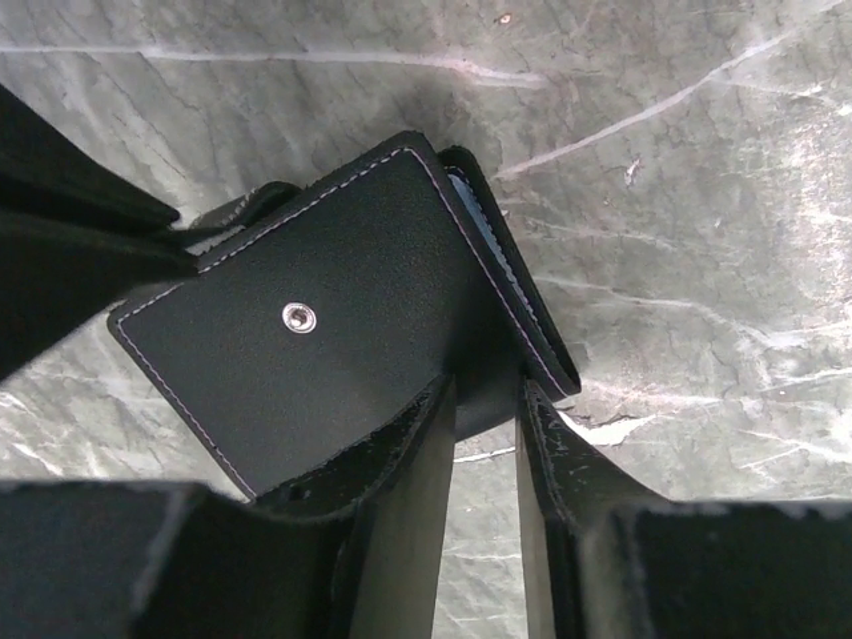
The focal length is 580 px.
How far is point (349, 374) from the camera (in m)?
0.150
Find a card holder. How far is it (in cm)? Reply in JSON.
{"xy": [362, 296], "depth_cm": 14.0}
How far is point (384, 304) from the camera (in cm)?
14.0
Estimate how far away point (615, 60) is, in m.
0.131
